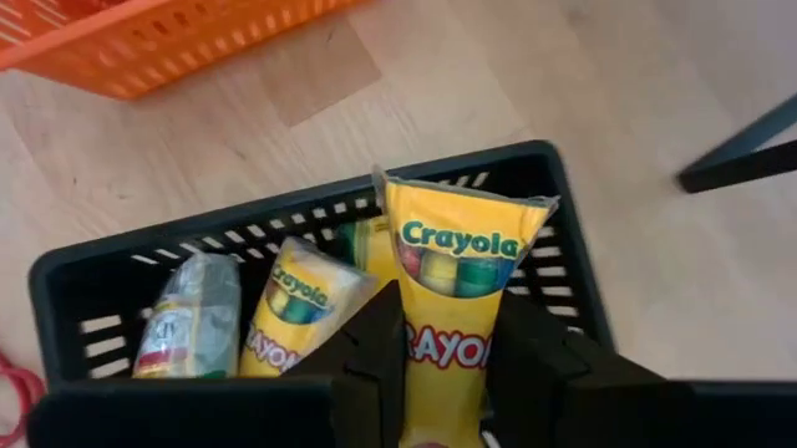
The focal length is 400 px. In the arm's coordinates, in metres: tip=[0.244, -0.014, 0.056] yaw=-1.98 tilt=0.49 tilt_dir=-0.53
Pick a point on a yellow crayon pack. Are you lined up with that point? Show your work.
Yellow crayon pack: at (460, 280)
Spot straight below the gripper: (439, 293)
Error right in the image ≈ 0.001 m
Error up in the image ≈ 0.004 m
Image right, in the arm's axes = (cos(yaw), sin(yaw)) = (cos(-1.98), sin(-1.98)) = (-0.398, -0.917)
Image up, in the arm's axes = (-sin(yaw), cos(yaw)) = (0.917, -0.398)
Move = error right * image right + error up * image up = 0.001 * (-0.398, -0.917) + 0.004 * (0.917, -0.398) = (0.003, -0.003) m
Target = tip + move = (0.244, -0.014) + (0.003, -0.003) = (0.247, -0.017) m
Distance to move = sqrt(0.003^2 + (-0.003)^2) = 0.004 m
Lined up (within 0.02 m)? 0.004 < 0.02, so yes
